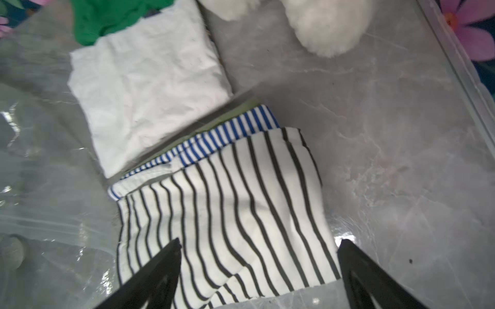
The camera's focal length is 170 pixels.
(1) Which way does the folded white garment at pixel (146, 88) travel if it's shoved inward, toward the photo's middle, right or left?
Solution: Right.
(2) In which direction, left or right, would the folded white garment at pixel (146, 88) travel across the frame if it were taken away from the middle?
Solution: Left.
